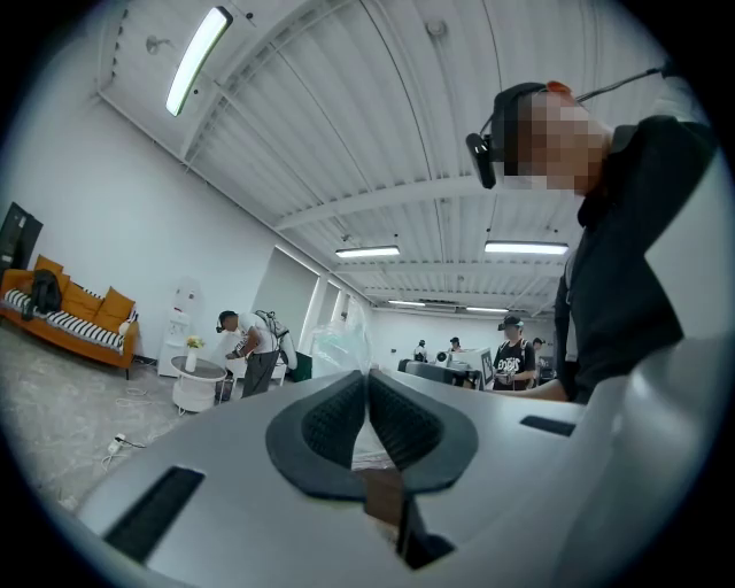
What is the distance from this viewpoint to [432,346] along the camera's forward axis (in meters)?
4.45

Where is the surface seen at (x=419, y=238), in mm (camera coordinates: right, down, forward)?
(915, -816, 2742)

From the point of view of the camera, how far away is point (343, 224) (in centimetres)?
280.9

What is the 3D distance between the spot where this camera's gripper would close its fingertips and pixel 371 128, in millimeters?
1905

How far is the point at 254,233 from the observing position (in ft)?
9.09

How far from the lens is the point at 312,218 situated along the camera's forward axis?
97.91 inches

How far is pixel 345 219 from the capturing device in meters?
2.68

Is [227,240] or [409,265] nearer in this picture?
[227,240]

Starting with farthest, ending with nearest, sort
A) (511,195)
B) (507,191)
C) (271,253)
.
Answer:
(271,253) → (511,195) → (507,191)

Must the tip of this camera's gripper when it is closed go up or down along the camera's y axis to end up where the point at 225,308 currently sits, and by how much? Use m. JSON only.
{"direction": "down", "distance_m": 0.295}

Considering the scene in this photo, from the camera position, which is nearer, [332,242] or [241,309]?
[241,309]

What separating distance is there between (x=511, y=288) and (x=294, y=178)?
504.3 centimetres

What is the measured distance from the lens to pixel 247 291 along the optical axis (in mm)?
2731

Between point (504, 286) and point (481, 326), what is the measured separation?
128.8 centimetres

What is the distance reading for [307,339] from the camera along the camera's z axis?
161.24 inches

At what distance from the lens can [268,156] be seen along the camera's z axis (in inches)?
65.62

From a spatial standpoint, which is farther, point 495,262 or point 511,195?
point 495,262

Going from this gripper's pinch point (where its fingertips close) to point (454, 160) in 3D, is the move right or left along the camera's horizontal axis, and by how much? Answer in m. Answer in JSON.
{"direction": "right", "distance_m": 0.873}

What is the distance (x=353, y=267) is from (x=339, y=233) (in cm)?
119.7

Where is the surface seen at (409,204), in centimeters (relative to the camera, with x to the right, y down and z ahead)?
(58.8, -108.5, 211.1)

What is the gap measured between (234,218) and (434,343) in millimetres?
5347

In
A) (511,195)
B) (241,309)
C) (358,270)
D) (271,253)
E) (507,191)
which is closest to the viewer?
(507,191)

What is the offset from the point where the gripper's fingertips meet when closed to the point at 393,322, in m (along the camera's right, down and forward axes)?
(0.815, 0.954, 4.759)

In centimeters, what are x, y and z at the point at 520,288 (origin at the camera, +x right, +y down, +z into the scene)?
(382.6, 4.0, 338.8)

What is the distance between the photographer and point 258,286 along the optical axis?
2.94m

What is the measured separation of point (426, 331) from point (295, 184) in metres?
4.52

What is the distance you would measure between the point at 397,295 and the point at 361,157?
3747mm
